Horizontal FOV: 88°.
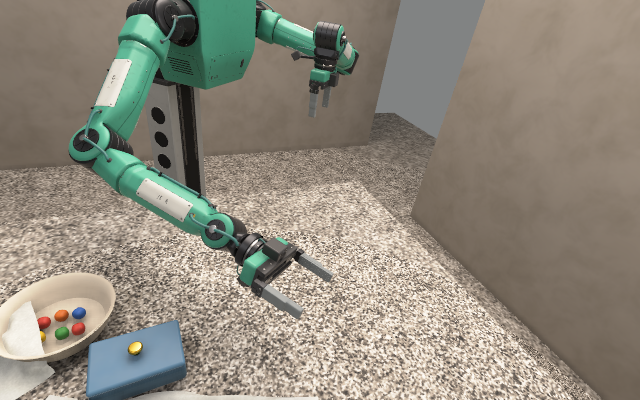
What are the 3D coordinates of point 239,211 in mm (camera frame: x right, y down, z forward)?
(-260, 37, 1070)

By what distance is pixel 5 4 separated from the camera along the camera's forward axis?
1.83 metres

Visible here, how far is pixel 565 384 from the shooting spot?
1.49 metres

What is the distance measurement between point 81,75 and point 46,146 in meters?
0.57

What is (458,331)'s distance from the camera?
794mm

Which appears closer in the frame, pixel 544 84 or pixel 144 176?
pixel 144 176

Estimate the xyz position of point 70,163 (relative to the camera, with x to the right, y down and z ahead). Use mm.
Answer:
(-1806, -264, 2404)

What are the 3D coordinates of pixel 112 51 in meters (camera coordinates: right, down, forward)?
(-1.341, -0.960, 2.146)

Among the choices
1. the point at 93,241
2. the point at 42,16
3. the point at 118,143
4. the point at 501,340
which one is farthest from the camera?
the point at 42,16

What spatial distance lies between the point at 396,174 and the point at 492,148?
4.077 feet

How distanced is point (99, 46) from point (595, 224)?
286.2 cm

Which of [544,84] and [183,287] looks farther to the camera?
[544,84]

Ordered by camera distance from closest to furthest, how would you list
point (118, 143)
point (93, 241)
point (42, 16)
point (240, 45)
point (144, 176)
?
point (144, 176) < point (118, 143) < point (93, 241) < point (240, 45) < point (42, 16)

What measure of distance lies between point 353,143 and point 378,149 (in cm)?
27.1

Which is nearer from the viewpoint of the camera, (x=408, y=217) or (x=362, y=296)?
(x=362, y=296)

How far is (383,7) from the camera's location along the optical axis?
273.1 centimetres

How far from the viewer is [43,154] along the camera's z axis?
230.3 cm

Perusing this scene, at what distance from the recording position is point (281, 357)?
68.0 centimetres

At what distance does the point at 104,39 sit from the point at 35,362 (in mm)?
2174

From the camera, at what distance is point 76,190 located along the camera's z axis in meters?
2.18

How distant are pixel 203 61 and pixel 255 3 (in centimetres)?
34.1

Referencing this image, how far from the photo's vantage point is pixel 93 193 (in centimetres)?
217.7

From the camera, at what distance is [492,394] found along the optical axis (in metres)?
0.68
